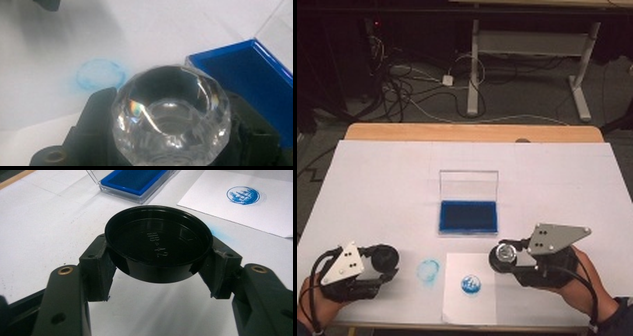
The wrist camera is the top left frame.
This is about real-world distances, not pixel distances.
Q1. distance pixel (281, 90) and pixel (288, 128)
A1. ~44 millimeters

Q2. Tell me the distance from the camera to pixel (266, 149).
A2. ~74 millimeters

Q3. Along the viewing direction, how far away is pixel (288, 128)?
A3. ~233 millimeters

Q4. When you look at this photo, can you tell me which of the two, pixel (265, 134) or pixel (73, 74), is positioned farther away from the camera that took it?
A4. pixel (73, 74)

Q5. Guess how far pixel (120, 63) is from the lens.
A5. ~293 millimeters

